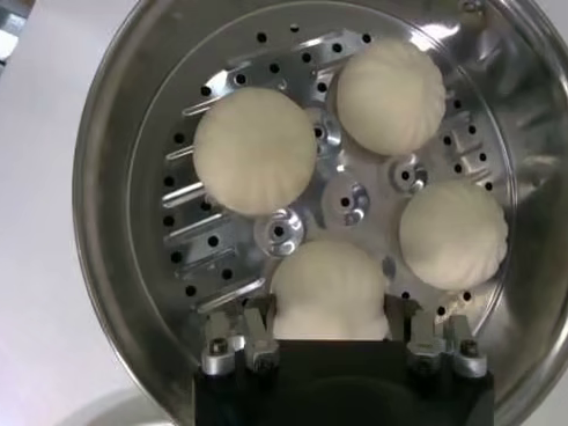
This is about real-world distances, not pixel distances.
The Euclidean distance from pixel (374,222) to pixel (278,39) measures 14.3 cm.
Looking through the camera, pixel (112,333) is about 17.0 cm away.
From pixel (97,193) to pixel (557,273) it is 25.7 cm.
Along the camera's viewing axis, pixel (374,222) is 26.6 cm out.
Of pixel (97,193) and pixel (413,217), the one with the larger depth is pixel (413,217).
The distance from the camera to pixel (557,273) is 21.7 cm.
